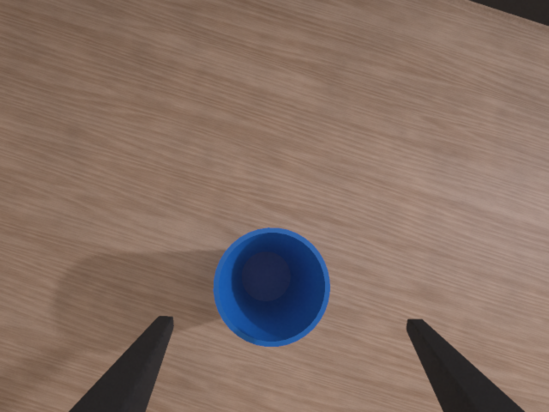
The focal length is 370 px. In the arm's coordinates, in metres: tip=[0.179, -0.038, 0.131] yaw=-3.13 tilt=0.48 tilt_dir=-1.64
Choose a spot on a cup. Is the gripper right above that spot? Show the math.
Cup: pixel (271, 287)
Spot straight below the gripper: (272, 290)
Gap right in the picture ≈ -0.001 m
Gap up in the picture ≈ 0.002 m
Picture right, in the arm's axes = (cos(yaw), sin(yaw)) = (cos(-3.13), sin(-3.13)) = (-1.000, -0.012)
Picture up, in the arm's axes = (-sin(yaw), cos(yaw)) = (0.012, -1.000)
Move = gap right · picture right + gap up · picture up = -0.001 · (-1.000, -0.012) + 0.002 · (0.012, -1.000) = (0.001, -0.002) m
Goal = tip + move = (0.179, -0.038) + (0.001, -0.002) = (0.180, -0.040) m
Length of the move = √(0.001² + (-0.002)²) = 0.002 m
Lined up (within 0.02 m)? 0.002 < 0.02, so yes
